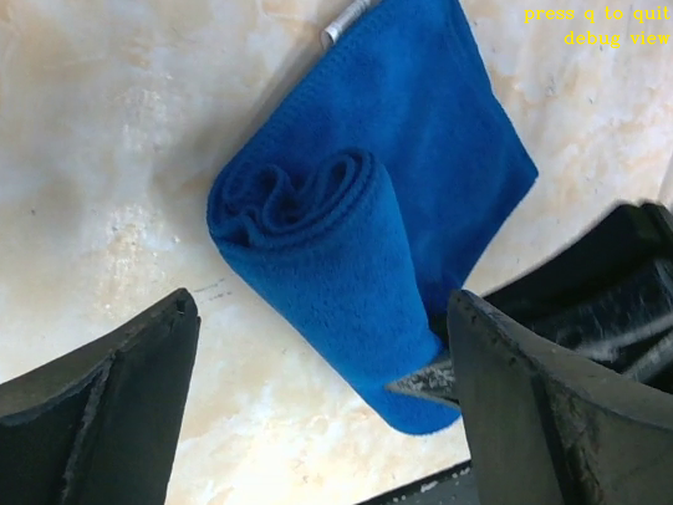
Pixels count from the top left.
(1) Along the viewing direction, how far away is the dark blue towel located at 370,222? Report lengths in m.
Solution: 0.175
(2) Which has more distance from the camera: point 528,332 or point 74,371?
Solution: point 528,332
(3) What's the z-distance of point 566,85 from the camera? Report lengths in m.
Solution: 0.336
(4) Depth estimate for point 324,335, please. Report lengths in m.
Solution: 0.200
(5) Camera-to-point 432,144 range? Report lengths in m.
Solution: 0.252
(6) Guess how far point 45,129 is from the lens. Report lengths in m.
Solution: 0.151
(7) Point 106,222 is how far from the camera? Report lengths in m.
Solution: 0.172
